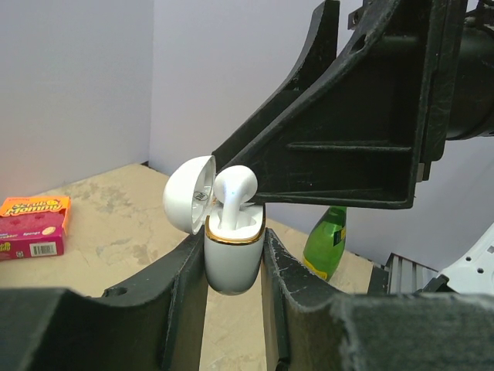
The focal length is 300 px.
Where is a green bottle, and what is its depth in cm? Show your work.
Location: (325, 245)
Endpoints: (310, 233), (343, 246)
Apparent size = sqrt((343 - 310)**2 + (246 - 233)**2) = 35 px
True size ~ 6.1 cm
Depth = focal length * true size / apparent size = 300 * 6.1 / 35 = 52.3 cm
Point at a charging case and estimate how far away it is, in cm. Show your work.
Location: (232, 251)
Endpoints: (185, 163), (256, 276)
Apparent size = sqrt((256 - 185)**2 + (276 - 163)**2) = 133 px
True size ~ 5.1 cm
Depth = focal length * true size / apparent size = 300 * 5.1 / 133 = 11.5 cm
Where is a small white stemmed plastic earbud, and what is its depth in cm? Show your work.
Location: (235, 185)
Endpoints: (235, 165), (235, 229)
Apparent size = 229 - 165 = 64 px
True size ~ 2.4 cm
Depth = focal length * true size / apparent size = 300 * 2.4 / 64 = 11.2 cm
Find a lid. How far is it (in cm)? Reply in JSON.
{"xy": [187, 195], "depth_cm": 10.4}
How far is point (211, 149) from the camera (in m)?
0.819
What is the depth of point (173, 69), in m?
0.799
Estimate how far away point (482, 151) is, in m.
0.547
